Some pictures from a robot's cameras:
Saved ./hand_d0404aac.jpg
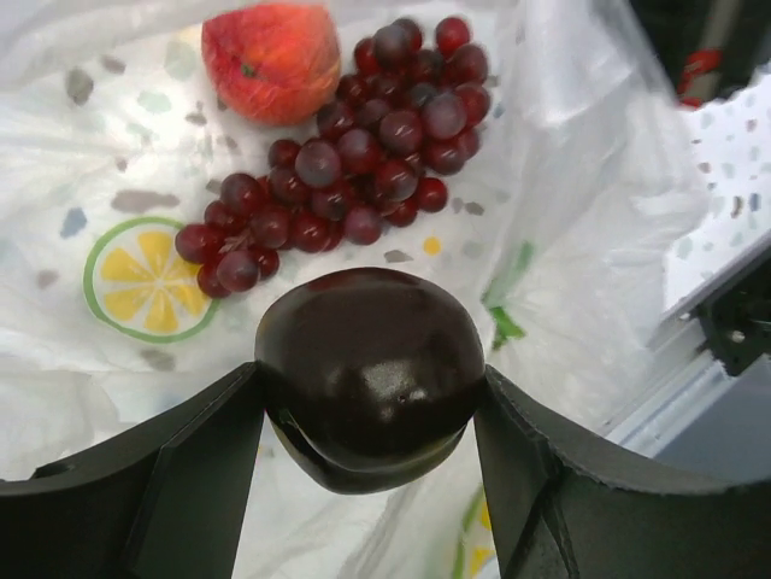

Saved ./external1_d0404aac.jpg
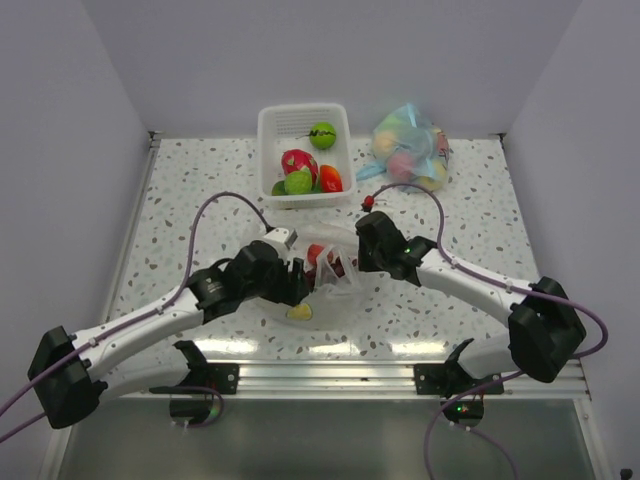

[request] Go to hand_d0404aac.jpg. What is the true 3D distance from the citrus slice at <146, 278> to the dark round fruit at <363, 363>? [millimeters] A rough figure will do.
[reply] roughly 176 mm
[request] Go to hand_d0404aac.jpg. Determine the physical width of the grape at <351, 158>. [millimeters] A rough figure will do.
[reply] roughly 19 mm
